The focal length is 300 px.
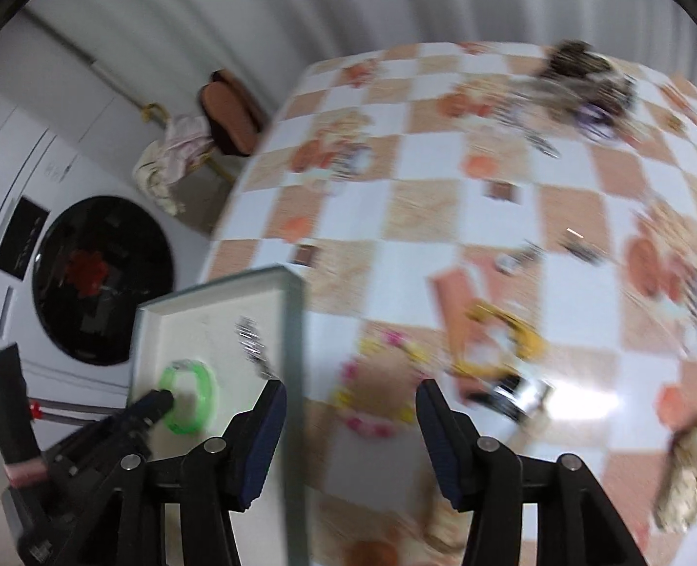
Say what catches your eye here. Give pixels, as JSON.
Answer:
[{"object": "bangle", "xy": [187, 394]}, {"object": "yellow hair tie", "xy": [504, 334]}]

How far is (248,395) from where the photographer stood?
22.5 cm

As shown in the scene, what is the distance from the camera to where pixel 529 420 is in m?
0.148

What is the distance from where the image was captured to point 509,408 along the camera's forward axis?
15.7 centimetres

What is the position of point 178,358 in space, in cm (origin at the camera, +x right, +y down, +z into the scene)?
(-18.2, 7.6, 27.7)

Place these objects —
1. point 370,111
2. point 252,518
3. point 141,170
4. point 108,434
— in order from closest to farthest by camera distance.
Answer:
point 108,434
point 252,518
point 370,111
point 141,170

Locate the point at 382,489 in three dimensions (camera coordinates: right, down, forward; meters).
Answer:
(0.023, 0.136, 0.165)

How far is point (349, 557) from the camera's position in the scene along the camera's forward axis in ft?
0.487

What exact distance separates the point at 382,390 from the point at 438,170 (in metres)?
0.192

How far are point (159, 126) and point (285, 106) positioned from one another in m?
0.902

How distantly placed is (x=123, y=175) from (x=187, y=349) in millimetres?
766

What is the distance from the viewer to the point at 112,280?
0.674 meters

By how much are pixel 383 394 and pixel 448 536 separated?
0.112 meters

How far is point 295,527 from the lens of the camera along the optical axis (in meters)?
0.155

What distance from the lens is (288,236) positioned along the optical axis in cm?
28.2

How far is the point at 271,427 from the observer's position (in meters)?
0.090

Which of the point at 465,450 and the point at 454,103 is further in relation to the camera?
the point at 454,103

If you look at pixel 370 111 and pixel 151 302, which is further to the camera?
pixel 370 111
